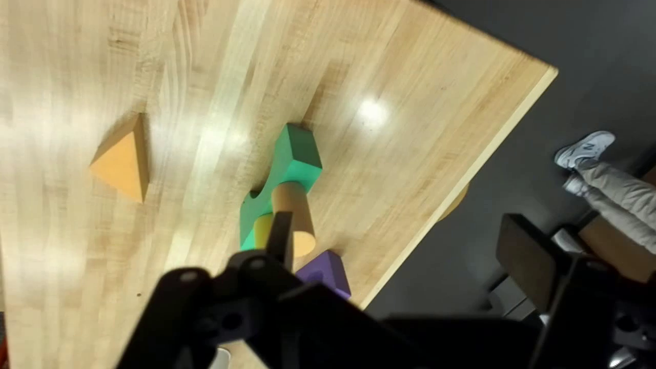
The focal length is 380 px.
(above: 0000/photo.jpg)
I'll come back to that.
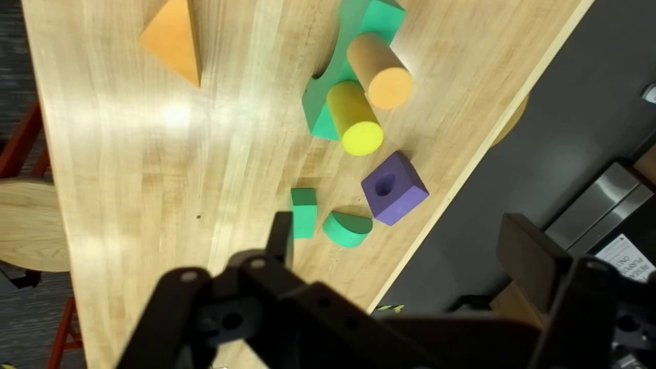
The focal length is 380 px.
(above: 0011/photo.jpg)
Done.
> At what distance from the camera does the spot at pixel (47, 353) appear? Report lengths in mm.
2554
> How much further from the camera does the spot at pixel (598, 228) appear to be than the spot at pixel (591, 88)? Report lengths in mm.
376
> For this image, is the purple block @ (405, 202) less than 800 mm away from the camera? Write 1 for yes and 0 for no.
1
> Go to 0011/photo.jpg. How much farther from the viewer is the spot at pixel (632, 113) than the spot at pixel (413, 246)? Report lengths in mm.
1285
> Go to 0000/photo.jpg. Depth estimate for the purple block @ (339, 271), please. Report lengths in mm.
595
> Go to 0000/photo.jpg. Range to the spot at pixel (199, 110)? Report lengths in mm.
427
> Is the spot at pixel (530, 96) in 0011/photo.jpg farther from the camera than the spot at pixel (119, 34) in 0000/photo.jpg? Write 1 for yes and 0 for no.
1
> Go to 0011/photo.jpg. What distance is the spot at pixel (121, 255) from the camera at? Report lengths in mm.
584
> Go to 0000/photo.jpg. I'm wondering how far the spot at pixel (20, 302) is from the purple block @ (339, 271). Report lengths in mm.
474
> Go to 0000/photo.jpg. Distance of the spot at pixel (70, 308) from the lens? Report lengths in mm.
581
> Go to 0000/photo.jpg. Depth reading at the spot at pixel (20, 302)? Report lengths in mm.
554
